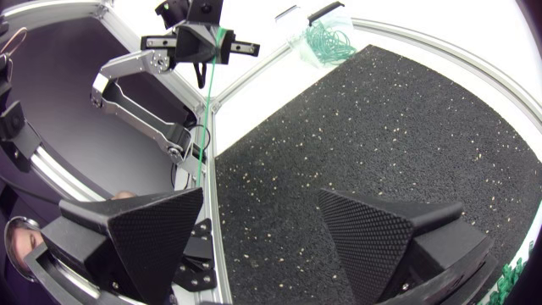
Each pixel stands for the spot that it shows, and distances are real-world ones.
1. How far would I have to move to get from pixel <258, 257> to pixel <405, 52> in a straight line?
Somewhere around 588 mm.
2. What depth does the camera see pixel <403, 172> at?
Close to 230 mm.
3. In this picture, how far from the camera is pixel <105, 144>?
Its depth is about 1144 mm.
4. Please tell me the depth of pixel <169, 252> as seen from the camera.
About 63 mm from the camera.
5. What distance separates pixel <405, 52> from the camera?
Roughly 366 mm from the viewpoint.
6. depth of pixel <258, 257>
About 292 mm from the camera.
